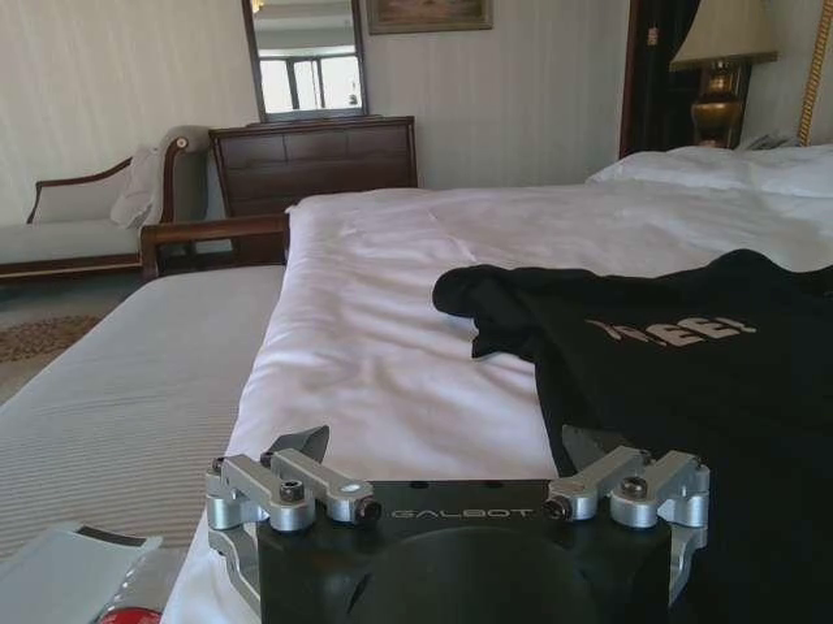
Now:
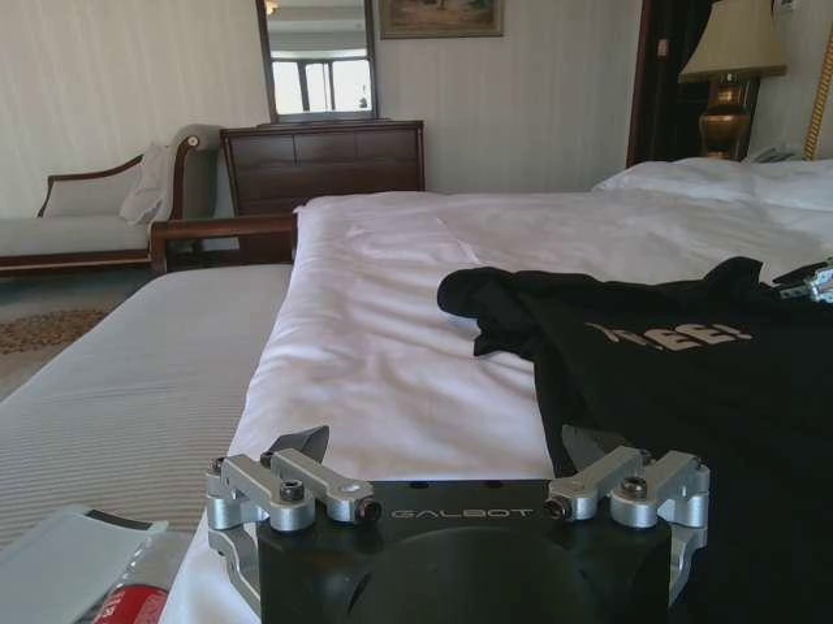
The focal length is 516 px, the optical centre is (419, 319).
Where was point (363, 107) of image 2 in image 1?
[353, 104]
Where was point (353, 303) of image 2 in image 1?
[346, 305]
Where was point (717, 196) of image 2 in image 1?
[712, 185]
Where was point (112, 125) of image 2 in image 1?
[99, 129]
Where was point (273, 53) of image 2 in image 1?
[261, 52]
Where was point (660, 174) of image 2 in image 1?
[654, 164]
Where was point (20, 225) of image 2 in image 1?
[9, 232]
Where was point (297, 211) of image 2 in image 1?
[289, 211]
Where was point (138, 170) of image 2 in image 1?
[127, 174]
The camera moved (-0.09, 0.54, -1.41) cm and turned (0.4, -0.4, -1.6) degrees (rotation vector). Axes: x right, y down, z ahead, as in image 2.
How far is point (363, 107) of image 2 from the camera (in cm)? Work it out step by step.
Same point in image 1: (353, 104)
Lens distortion: small
With the camera's turn undone = (353, 104) rotated by (-0.4, 0.4, 1.6) degrees = (363, 107)
Shift in x = 363 - 363 = 0 px, too small to triangulate
Depth ~ 333.0 cm
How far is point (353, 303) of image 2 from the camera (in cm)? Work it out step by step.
Same point in image 1: (346, 305)
Lens distortion: small
With the camera's turn undone = (346, 305) rotated by (-0.4, 0.4, 1.6) degrees = (350, 307)
Shift in y = 307 - 303 = 4 px, too small to triangulate
Depth ~ 67.6 cm
